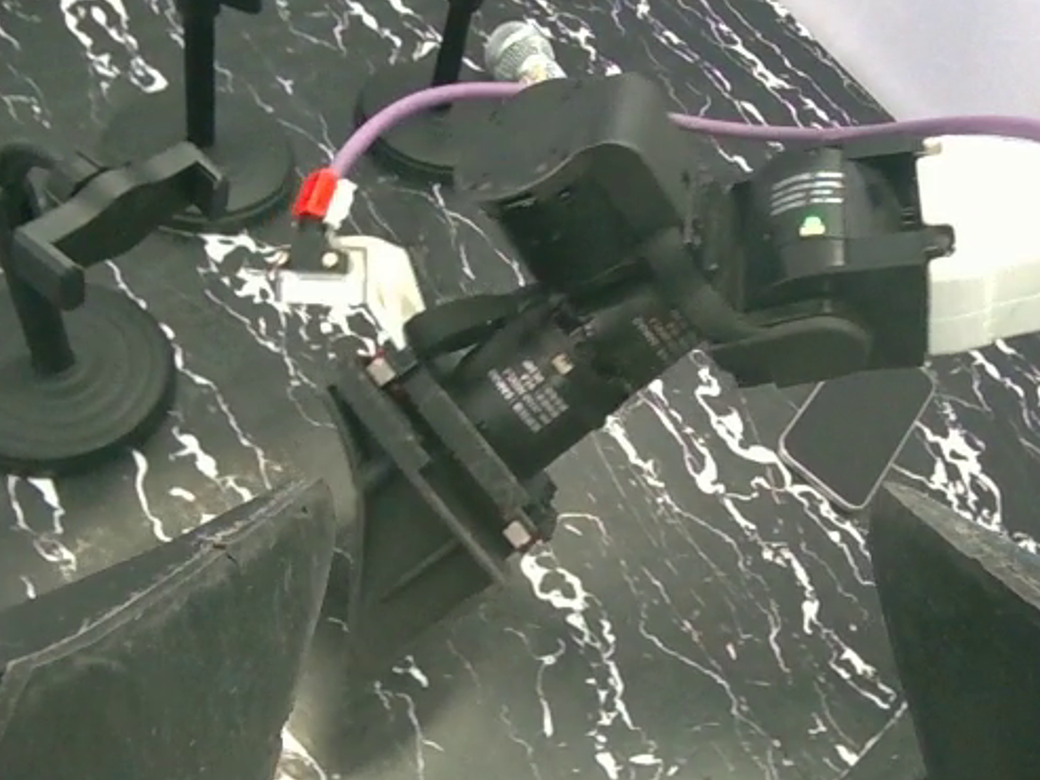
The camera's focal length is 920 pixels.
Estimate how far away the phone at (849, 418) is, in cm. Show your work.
Physical span: about 7.4 cm
Opposite edges: (811, 395), (899, 449)
Span in pixels = sqrt((899 - 811)^2 + (449 - 395)^2) = 103 px
Distance from the camera = focal length * physical span / span in pixels = 920 * 7.4 / 103 = 66.1 cm
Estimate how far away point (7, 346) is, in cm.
45.7
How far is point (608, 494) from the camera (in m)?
0.55
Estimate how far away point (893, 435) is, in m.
0.65
